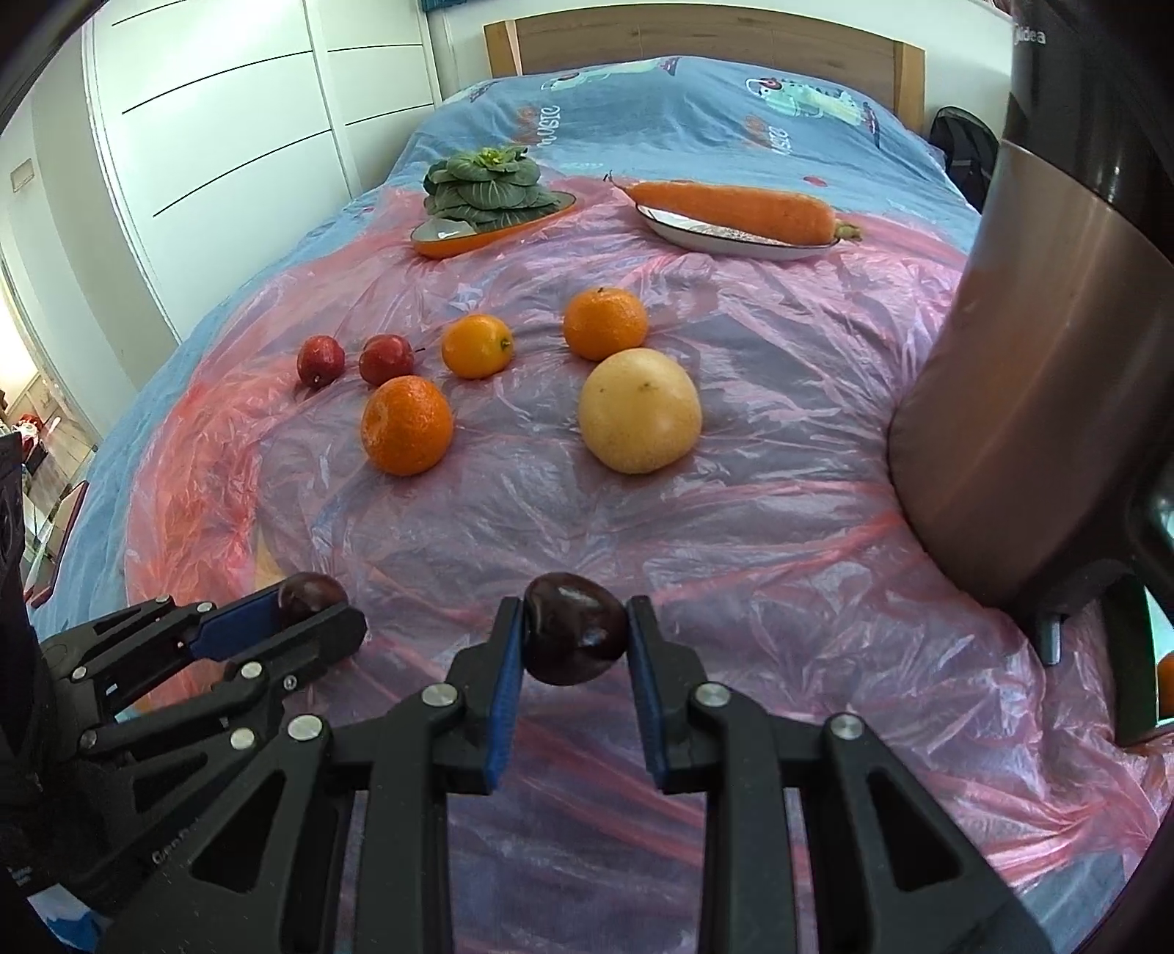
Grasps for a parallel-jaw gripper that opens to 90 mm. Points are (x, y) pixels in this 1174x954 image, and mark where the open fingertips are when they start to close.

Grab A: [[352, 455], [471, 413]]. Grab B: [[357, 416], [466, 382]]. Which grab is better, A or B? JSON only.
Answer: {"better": "A", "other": "slips"}

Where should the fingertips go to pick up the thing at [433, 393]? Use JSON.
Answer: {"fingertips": [[351, 472], [471, 402]]}

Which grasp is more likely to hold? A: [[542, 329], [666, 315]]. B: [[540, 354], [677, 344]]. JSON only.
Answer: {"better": "A", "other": "misses"}

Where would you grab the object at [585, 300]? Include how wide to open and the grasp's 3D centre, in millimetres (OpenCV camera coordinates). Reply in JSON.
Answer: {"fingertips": [[551, 329], [657, 318]], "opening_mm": 57, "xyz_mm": [17, -90, 230]}

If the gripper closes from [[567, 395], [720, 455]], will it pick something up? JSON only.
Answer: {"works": true}

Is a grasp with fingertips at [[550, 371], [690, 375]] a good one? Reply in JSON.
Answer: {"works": false, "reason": "slips"}

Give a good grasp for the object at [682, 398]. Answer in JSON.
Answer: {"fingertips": [[553, 426], [725, 419]]}

